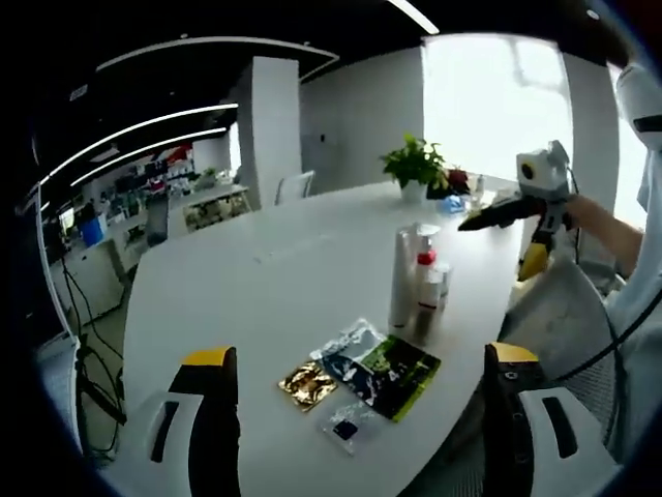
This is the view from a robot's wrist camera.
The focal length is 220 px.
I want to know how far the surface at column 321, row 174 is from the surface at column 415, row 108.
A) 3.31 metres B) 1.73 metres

B

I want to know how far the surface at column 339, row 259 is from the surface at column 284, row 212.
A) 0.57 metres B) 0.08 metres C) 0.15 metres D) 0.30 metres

A

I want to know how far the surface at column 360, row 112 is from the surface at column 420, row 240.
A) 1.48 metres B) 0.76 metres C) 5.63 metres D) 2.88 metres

D

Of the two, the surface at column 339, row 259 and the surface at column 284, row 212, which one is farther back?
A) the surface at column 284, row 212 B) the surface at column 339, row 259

A

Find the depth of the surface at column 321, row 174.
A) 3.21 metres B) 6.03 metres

A

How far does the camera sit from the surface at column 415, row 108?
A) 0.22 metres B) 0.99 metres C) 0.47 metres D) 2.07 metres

D

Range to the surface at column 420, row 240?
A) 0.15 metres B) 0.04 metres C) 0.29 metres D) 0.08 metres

C

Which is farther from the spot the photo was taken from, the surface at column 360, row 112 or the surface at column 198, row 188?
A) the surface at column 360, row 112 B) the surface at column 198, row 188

B

